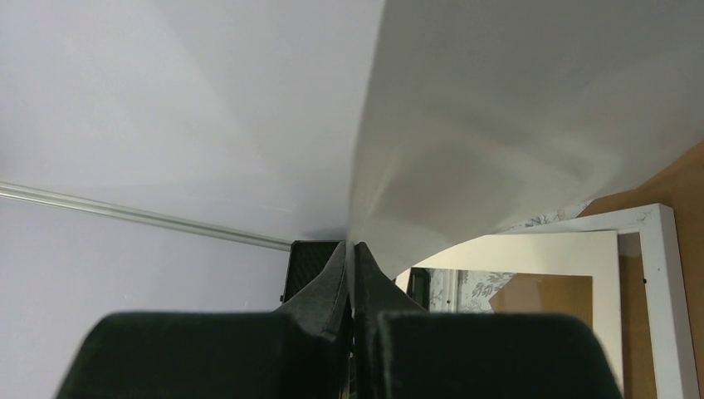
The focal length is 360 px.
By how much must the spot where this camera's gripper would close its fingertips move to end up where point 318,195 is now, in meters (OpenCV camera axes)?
(-0.088, -0.037, 0.714)

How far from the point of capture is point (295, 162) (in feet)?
2.429

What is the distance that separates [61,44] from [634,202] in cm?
77.6

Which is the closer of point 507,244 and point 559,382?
point 559,382

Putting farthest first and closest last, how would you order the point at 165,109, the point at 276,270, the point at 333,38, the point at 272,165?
the point at 276,270 → the point at 272,165 → the point at 165,109 → the point at 333,38

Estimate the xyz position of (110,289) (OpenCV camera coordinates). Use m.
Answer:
(-0.632, 0.222, 0.918)

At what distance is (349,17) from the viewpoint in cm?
44.7

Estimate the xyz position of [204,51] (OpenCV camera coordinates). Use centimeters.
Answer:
(-21.4, -21.5, 50.5)

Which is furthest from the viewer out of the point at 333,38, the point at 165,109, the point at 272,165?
the point at 272,165

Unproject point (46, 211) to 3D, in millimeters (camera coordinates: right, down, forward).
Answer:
(-805, 21, 923)

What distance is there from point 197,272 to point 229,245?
4.64 inches

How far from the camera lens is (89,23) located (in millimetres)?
478

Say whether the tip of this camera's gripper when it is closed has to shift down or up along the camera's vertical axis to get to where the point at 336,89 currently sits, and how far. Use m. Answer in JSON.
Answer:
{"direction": "up", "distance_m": 0.194}

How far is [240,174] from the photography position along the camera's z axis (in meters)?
0.798

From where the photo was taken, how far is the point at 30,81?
581mm

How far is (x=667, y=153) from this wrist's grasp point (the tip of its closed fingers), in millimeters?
385

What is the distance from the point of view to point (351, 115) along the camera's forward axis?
60.6 cm

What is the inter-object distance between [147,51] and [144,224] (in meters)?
0.642

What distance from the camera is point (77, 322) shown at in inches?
34.02

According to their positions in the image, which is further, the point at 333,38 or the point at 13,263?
the point at 13,263

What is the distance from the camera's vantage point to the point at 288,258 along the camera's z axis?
1143mm

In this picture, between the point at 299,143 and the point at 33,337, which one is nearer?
the point at 299,143

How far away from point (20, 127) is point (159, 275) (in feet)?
1.515

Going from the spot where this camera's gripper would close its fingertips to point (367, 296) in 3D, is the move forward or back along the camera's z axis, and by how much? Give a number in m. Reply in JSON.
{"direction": "back", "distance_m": 0.063}

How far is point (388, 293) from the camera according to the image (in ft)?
0.289

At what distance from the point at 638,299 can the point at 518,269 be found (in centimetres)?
15.5

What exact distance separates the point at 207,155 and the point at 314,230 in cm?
41.4
